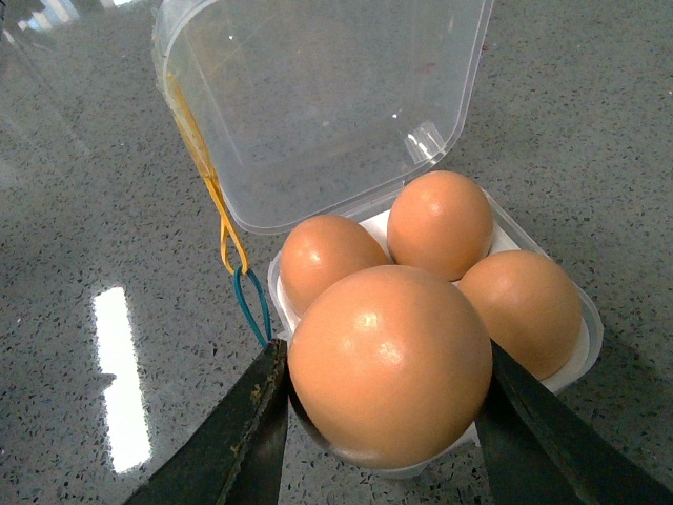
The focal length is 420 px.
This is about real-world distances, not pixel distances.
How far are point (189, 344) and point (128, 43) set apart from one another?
1.197 feet

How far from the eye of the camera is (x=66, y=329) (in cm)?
21.3

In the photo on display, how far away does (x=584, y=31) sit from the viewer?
299 mm

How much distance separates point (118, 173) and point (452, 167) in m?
0.222

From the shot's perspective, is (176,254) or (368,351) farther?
(176,254)

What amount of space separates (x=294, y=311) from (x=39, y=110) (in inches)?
13.77

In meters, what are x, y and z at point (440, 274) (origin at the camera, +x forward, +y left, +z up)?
(0.155, -0.038, -0.006)

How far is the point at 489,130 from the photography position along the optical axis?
9.94 inches

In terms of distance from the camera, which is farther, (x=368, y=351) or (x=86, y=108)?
(x=86, y=108)

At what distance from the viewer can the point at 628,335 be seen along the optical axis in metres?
0.166

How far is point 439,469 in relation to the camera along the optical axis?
150 mm

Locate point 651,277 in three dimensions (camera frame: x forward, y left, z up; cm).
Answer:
(17.9, -13.6, -0.8)

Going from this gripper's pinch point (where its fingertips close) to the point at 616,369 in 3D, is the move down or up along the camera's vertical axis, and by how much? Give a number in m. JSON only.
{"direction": "down", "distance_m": 0.021}

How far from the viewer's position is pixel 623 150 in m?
0.225

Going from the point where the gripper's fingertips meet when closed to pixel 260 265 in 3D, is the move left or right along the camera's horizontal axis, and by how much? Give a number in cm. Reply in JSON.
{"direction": "left", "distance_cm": 4.8}

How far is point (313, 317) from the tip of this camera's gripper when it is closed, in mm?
22

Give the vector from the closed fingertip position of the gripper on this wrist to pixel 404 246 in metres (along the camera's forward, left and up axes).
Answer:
(0.056, -0.017, 0.027)

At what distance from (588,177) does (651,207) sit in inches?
1.27

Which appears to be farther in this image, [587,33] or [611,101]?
[587,33]

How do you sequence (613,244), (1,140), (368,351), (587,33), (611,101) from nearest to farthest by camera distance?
(368,351)
(613,244)
(611,101)
(587,33)
(1,140)

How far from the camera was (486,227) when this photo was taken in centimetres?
15.2

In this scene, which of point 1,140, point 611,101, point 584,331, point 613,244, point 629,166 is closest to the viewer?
point 584,331

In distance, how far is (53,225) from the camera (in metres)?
0.264

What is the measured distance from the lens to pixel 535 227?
0.672ft

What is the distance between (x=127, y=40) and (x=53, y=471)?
0.407 meters

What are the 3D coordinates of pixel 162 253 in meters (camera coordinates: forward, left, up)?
(0.234, 0.098, 0.003)

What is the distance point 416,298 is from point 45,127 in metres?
0.383
